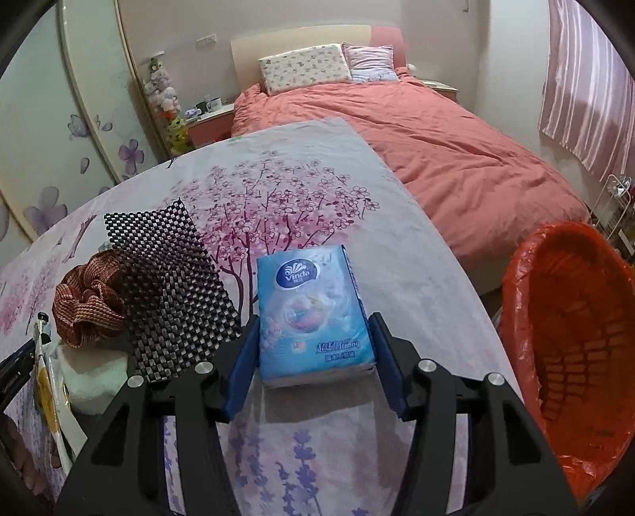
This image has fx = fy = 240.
[request] In terms of distance to the camera, which is greater: the surface at (x=175, y=350) or the salmon cover at (x=457, y=159)?
[reply] salmon cover at (x=457, y=159)
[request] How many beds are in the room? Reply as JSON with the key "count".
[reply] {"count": 1}
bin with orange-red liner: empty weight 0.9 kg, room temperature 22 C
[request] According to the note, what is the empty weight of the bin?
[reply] 0.9 kg
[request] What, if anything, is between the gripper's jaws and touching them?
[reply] a blue Vinda tissue pack
[request] How far does the camera sit from the blue tissue pack at (x=312, y=314)? I need it in centimetres. Number only.
[reply] 11.0
[request] Could you check if the surface at (x=269, y=326) is closer to the camera than 4.8 cm? Return a boolean.
[reply] false
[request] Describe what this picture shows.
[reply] A black gripper reaches over a table with a tree-patterned cloth and several small items on it, in a bedroom with a bed and a plastic-lined bin.
[request] Quick one: the surface at (x=380, y=100) nearer the lens than the surface at (x=227, y=440)? Return a boolean.
[reply] false
